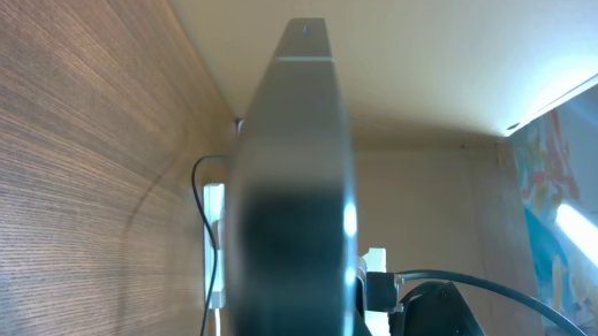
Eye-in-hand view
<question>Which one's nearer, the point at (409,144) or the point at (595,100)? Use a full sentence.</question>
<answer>Measured from the camera, the closer of the point at (409,144) and the point at (595,100) is the point at (409,144).</answer>
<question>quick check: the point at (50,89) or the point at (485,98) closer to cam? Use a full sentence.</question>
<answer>Between the point at (50,89) and the point at (485,98), the lens is nearest to the point at (50,89).</answer>
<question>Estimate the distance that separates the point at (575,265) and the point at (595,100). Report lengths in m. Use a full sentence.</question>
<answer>distance from the point at (575,265) to the point at (595,100) is roughly 1.174 metres</answer>
